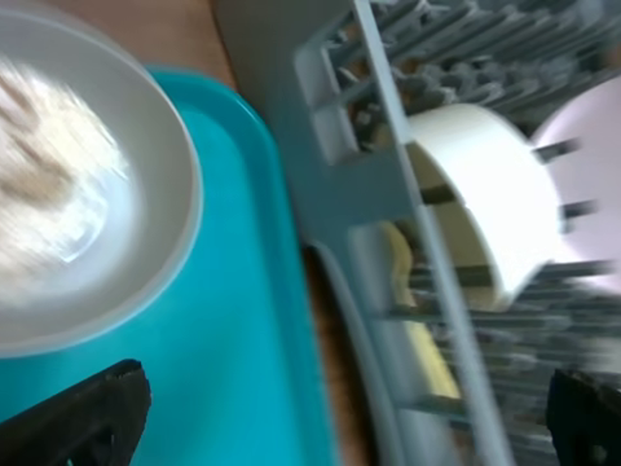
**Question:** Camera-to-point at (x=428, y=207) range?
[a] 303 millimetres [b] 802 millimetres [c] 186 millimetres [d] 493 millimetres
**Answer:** c

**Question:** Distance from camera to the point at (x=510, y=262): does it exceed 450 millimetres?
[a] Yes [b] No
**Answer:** b

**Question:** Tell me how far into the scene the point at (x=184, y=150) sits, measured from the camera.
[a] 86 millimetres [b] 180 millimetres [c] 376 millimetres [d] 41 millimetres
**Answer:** b

